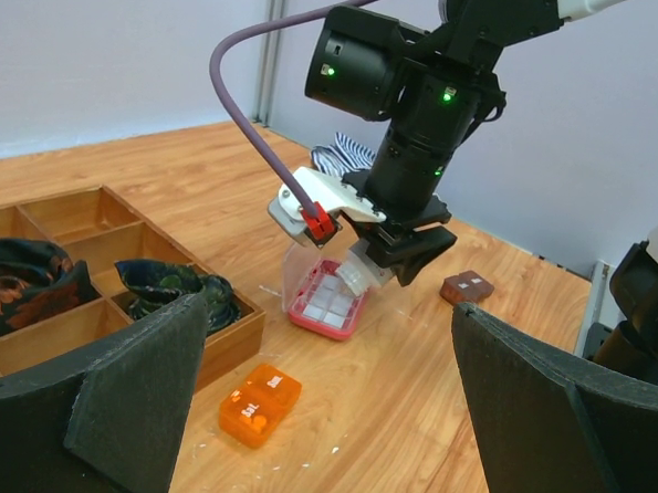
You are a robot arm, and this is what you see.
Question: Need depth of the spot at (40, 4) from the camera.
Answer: ~0.550 meters

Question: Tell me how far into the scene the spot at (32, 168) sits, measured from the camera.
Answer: ~0.561 meters

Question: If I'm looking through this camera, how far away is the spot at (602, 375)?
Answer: ~0.082 meters

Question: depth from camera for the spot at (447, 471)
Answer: ~0.324 meters

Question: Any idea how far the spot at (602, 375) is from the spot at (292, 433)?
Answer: ~0.280 meters

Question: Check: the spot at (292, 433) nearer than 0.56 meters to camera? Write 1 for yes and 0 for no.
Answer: 1

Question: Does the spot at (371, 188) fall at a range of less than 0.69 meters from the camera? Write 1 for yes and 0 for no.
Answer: 1

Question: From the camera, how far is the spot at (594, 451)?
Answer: ~0.067 meters

